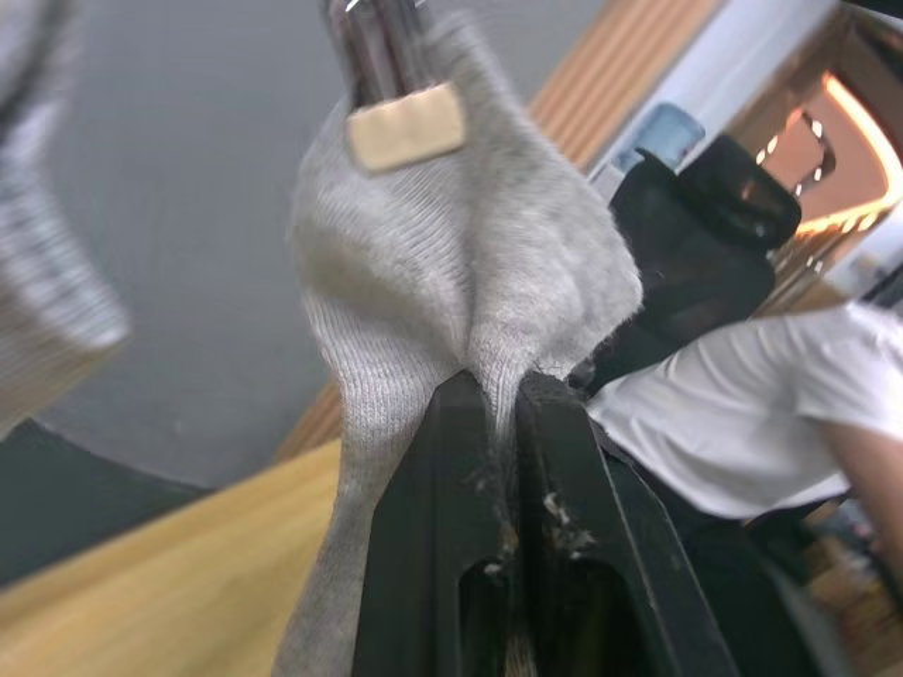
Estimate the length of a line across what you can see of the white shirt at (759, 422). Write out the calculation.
True size ~ 29.9 cm
Endpoints: (734, 324), (781, 506)
Size in the image = sqrt((781 - 734)**2 + (506 - 324)**2) = 188 px
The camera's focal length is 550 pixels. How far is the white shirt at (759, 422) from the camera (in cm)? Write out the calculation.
Depth = focal length * true size / size in the image = 550 * 29.9 / 188 = 87.5 cm
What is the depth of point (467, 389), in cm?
8.2
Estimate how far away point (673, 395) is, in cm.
92.4
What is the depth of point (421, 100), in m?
0.118
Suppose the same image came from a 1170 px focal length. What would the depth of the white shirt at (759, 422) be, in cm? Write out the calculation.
Depth = focal length * true size / size in the image = 1170 * 29.9 / 188 = 186.1 cm
